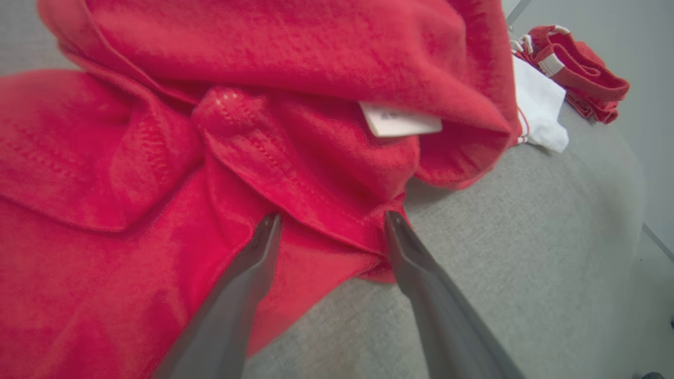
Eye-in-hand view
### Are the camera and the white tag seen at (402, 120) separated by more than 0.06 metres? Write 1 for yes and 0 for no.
1

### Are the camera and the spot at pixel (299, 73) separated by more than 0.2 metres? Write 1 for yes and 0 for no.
0

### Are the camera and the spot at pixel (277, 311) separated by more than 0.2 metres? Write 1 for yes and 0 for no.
0

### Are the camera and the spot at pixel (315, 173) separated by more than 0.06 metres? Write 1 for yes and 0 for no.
1

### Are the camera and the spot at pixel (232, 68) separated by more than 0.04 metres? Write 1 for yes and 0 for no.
1

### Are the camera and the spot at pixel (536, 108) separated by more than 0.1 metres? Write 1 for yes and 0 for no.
1

